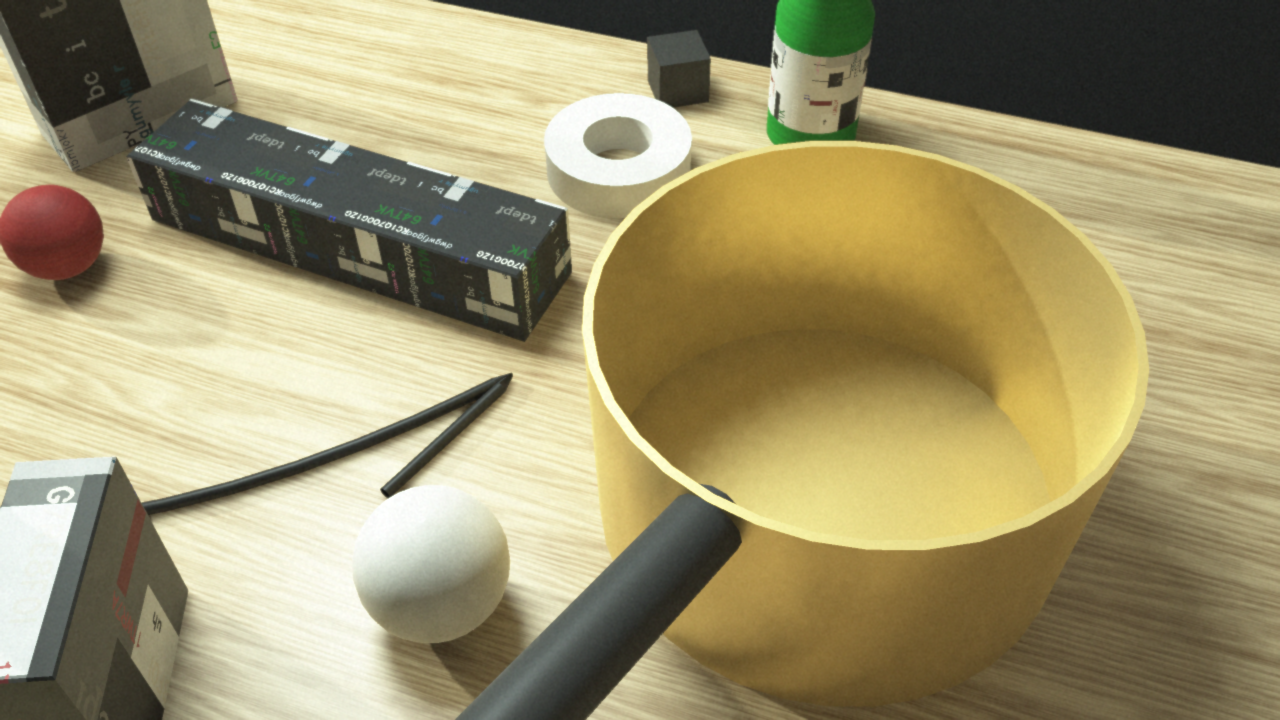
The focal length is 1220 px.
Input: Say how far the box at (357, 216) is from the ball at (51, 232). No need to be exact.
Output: ~12 cm
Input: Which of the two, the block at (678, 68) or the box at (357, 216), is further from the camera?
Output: The block
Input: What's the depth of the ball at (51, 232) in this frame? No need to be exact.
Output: ~49 cm
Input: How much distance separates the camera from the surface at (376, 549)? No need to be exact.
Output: ~37 cm
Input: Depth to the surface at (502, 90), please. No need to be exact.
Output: ~61 cm
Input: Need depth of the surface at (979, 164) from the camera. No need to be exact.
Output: ~57 cm
